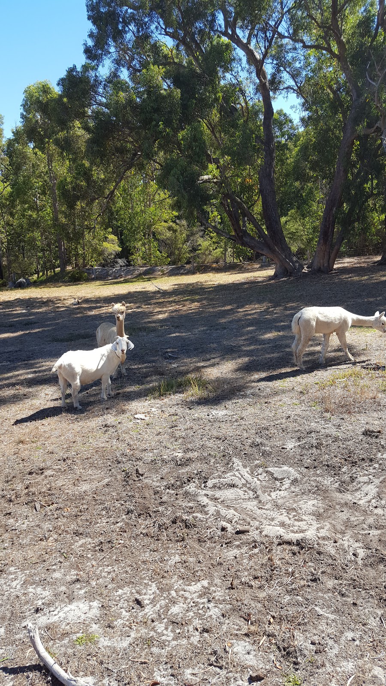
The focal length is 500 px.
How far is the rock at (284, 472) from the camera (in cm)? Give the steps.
Opposite edges: (266, 469), (299, 476)
True size ≈ 34.5 cm
Size in pixels = sqrt((299 - 266)^2 + (476 - 469)^2) = 34 px
Depth = focal length * true size / size in pixels = 500 * 34.5 / 34 = 507.4 cm
